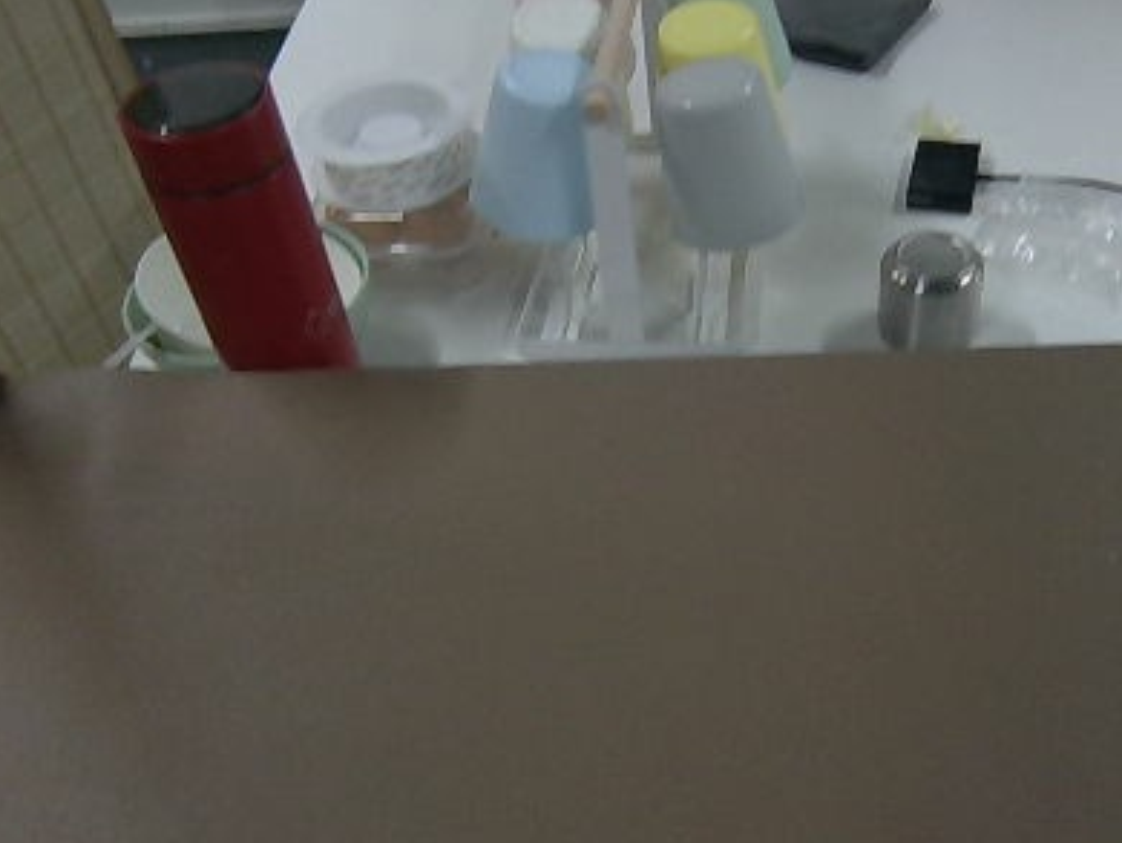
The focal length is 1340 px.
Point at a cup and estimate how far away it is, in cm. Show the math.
Location: (729, 168)
Opposite edges: (705, 62), (747, 244)
Span in the image = √((747 - 705)² + (244 - 62)²) = 187 px
Physical span ≈ 9.4 cm
Depth = focal length · physical span / span in the image = 1340 · 9.4 / 187 = 67.4 cm
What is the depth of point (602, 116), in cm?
64.3
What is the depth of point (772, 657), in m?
0.48
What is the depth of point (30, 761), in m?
0.46
